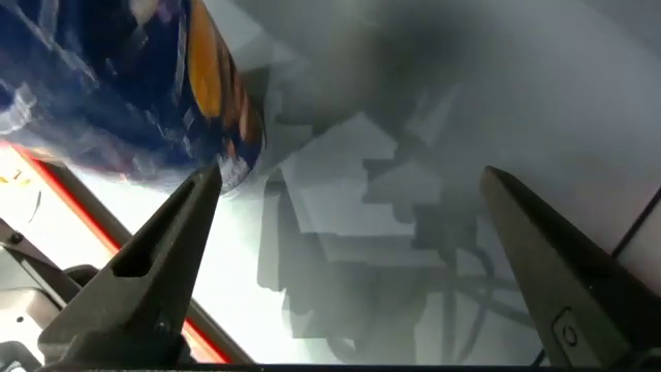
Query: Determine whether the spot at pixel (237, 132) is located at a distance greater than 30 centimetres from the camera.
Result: no
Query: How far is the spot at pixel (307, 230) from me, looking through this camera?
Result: about 18.5 centimetres
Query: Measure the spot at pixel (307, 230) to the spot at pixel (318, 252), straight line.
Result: about 1.3 centimetres
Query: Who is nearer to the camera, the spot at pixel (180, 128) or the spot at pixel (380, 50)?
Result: the spot at pixel (180, 128)
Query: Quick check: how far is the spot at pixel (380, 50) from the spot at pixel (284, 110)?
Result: about 7.3 centimetres
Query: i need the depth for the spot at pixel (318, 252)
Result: about 18.3 centimetres
